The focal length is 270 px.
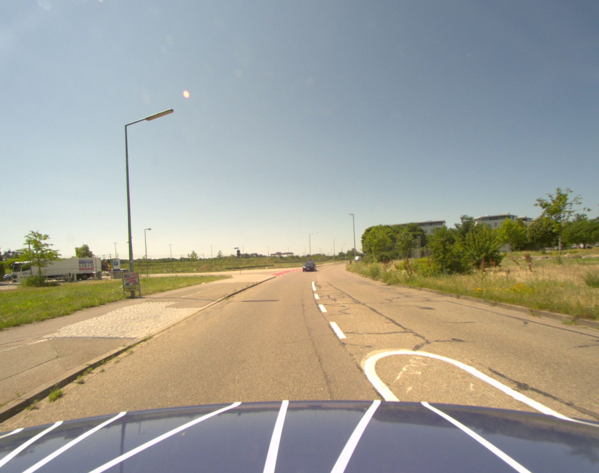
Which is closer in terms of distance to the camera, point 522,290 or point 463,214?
point 522,290

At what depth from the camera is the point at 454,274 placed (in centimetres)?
1499

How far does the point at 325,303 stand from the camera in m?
10.5

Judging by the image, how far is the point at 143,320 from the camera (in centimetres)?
786

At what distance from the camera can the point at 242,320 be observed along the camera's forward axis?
7.71 metres

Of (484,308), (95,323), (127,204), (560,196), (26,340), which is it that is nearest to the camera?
(26,340)

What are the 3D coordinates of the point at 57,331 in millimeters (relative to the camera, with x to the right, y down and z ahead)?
(-6446, 2504, 6658)

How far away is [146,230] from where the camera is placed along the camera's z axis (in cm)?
3913

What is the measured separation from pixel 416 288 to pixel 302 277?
14.2 m

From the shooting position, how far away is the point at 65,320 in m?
7.99

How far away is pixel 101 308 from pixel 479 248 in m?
20.3

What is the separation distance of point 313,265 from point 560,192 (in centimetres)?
2655

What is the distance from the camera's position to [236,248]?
38.0 m

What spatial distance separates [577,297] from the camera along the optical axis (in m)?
8.05

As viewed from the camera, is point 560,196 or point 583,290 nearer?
point 583,290

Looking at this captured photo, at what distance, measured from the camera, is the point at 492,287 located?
409 inches

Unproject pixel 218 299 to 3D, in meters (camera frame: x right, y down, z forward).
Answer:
(-3.65, 2.85, 11.78)

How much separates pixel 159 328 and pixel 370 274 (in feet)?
59.9

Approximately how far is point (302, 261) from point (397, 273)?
2209 inches

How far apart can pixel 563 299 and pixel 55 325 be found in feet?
49.0

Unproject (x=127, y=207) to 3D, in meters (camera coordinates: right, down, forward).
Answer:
(-8.15, -1.32, 12.61)

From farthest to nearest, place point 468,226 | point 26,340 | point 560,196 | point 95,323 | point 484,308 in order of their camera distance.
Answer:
point 468,226 → point 560,196 → point 484,308 → point 95,323 → point 26,340

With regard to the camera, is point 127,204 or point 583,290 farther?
point 127,204
